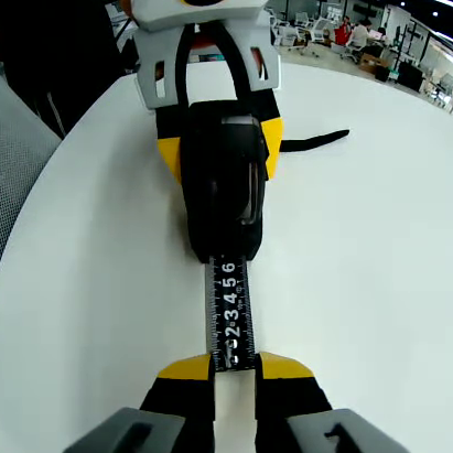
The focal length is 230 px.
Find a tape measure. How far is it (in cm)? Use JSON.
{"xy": [232, 347], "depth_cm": 11.0}
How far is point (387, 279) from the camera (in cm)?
15.1
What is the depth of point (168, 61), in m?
0.110
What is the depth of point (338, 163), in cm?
21.6
